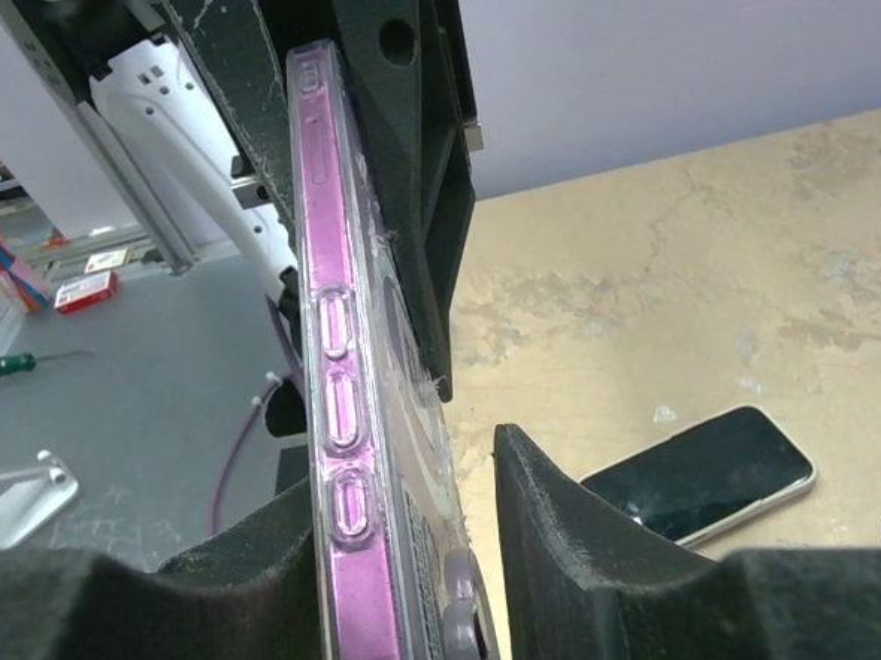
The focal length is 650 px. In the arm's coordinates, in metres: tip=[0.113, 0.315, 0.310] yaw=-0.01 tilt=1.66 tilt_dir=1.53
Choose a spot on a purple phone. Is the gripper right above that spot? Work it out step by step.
Purple phone: at (406, 627)
Where the gripper would land: (436, 435)
Offset right in the picture: about 0.008 m, ignoring height (the point only appears left of the landing spot because of the viewpoint)
Offset up in the picture: about -0.062 m
Picture right, in the arm's axes = (cos(yaw), sin(yaw)) = (cos(-0.01), sin(-0.01)) = (1.000, -0.010)
Picture up, in the arm's axes = (-sin(yaw), cos(yaw)) = (0.010, 1.000)
Move = offset right * picture right + offset up * picture up = 0.008 * (1.000, -0.010) + (-0.062) * (0.010, 1.000) = (0.007, -0.062) m
Goal = tip + move = (0.113, 0.315) + (0.007, -0.062) = (0.120, 0.253) m
Length of the move = sqrt(0.007^2 + (-0.062)^2) = 0.062 m
Lined up (within 0.02 m)? 0.062 >= 0.02, so no
